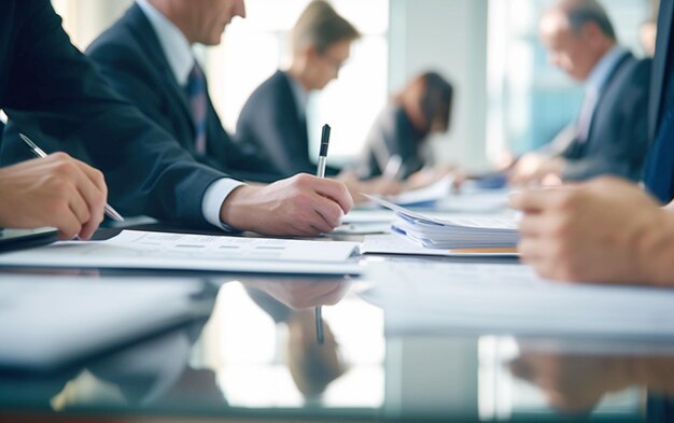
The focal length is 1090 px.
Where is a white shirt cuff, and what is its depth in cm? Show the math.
Location: (218, 200)
Endpoints: (211, 224), (224, 178)
Size in the image = √((224 − 211)² + (224 − 178)²) = 48 px
True size ≈ 6.9 cm
Depth = focal length × true size / size in the image = 1090 × 6.9 / 48 = 156.7 cm
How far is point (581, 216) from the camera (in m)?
1.06
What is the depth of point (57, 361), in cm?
85.4
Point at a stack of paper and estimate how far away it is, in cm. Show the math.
Location: (453, 229)
Endpoints: (371, 198), (518, 237)
Size in the image = √((518 − 371)² + (237 − 198)²) = 152 px
True size ≈ 18.9 cm
Depth = focal length × true size / size in the image = 1090 × 18.9 / 152 = 135.5 cm
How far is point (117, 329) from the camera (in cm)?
90.5
